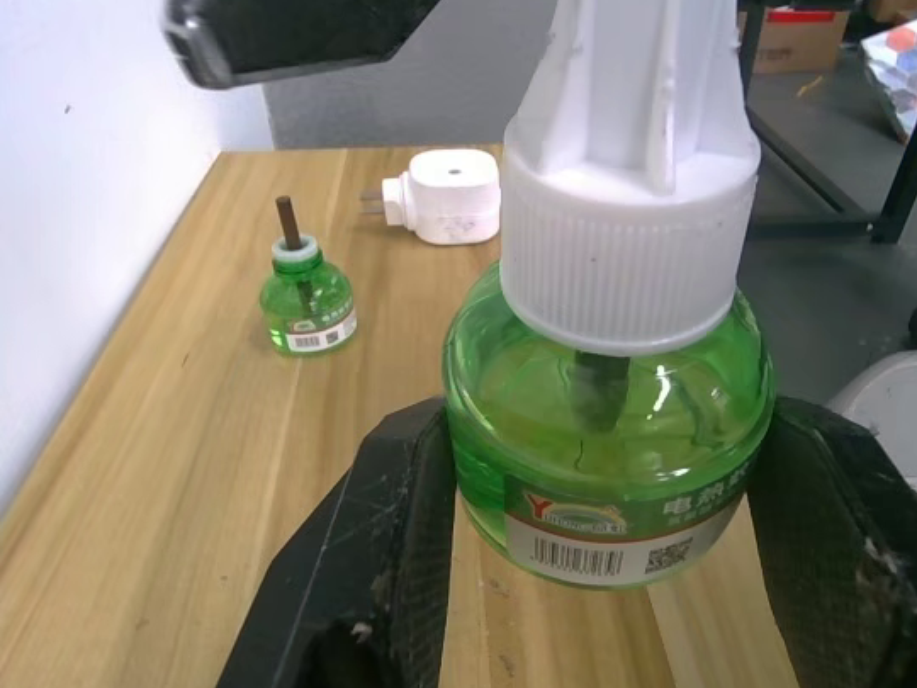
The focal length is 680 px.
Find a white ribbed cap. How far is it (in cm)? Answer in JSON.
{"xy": [632, 146], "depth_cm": 6.1}
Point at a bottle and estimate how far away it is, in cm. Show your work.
Location: (308, 303)
Edges: (288, 200), (316, 352)
Size in the image = √((316 - 288)² + (352 - 200)²) = 155 px
Real size ≈ 7.1 cm
Depth = focal length × real size / size in the image = 680 × 7.1 / 155 = 31.1 cm
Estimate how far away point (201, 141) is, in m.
0.477
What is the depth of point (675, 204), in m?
0.060
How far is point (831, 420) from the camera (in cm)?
7.9
